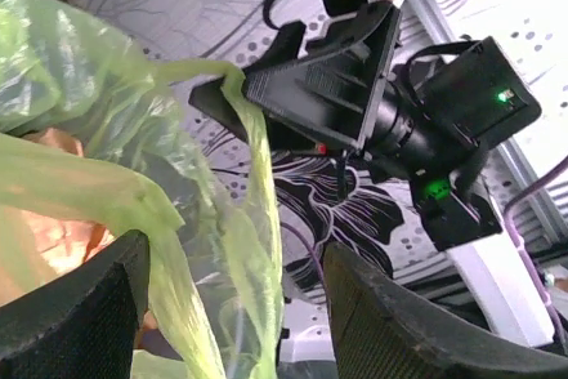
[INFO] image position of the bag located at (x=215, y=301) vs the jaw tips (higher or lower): Lower.
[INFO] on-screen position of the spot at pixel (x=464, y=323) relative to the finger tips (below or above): Below.
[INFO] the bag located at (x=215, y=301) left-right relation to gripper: Left.
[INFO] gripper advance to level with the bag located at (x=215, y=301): 6.6 centimeters.
